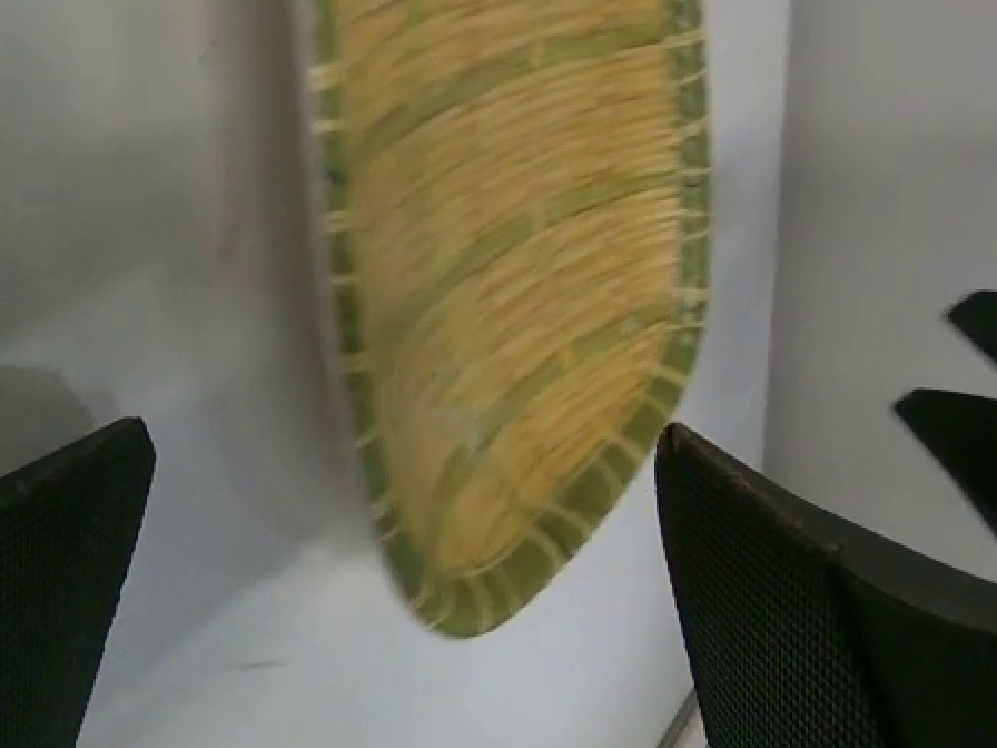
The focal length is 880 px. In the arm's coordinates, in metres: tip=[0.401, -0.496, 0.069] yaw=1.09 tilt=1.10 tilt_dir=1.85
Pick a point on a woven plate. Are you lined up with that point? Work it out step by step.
Woven plate: at (508, 94)
Going straight down, the gripper lands at: (220, 392)
Gap right in the picture ≈ 0.082 m
Gap up in the picture ≈ 0.061 m
Picture right, in the arm's axes = (cos(yaw), sin(yaw)) = (cos(1.09), sin(1.09)) = (0.462, 0.887)
Picture up, in the arm's axes = (-sin(yaw), cos(yaw)) = (-0.887, 0.462)
Move = gap right · picture right + gap up · picture up = 0.082 · (0.462, 0.887) + 0.061 · (-0.887, 0.462) = (-0.016, 0.101) m
Target = tip + move = (0.401, -0.496) + (-0.016, 0.101) = (0.385, -0.395) m
Length of the move = √((-0.016)² + 0.101²) = 0.102 m
Lined up (within 0.02 m)? 0.102 ≥ 0.02, so no
